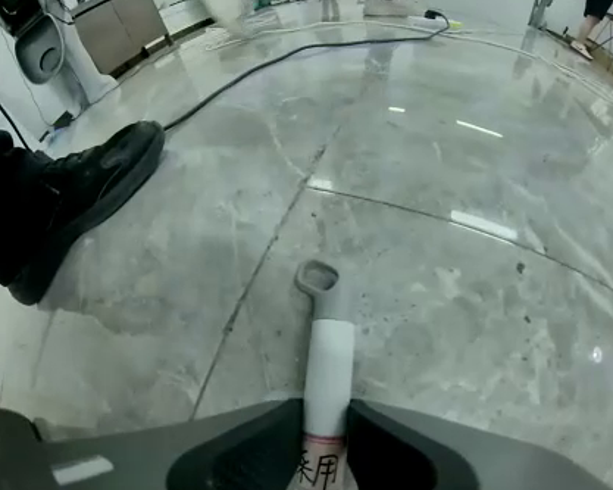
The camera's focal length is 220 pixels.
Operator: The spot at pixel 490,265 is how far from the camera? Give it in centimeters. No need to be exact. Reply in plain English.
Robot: The spot at pixel 490,265 appears at a camera distance of 12 centimeters.
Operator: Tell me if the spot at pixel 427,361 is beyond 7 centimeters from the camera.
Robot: Yep.
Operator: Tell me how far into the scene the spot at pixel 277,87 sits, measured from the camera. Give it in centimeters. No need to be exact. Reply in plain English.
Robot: The spot at pixel 277,87 lies at roughly 31 centimeters from the camera.
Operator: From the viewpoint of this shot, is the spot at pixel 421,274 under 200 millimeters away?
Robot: Yep.
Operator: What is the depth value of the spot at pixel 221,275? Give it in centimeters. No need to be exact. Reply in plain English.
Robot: The estimated depth of the spot at pixel 221,275 from the camera is 15 centimeters.
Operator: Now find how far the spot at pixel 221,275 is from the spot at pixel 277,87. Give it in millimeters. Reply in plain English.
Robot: Measured point to point, the spot at pixel 277,87 and the spot at pixel 221,275 are 297 millimeters apart.
